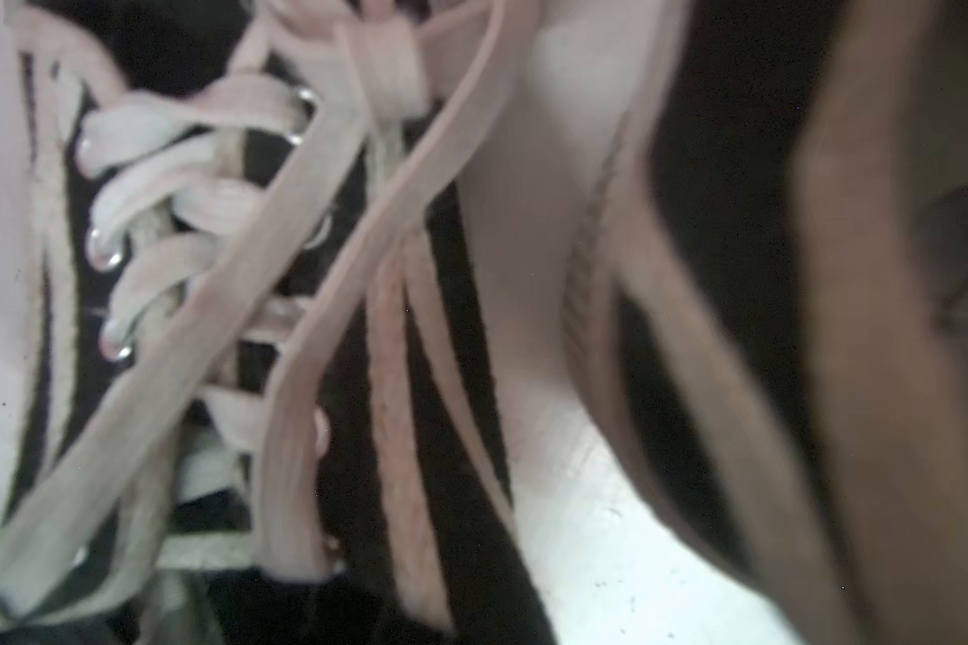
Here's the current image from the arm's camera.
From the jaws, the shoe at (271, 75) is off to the left as seen in the photo.
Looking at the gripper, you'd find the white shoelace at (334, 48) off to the left in this shot.
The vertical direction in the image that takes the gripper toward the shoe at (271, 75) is up.
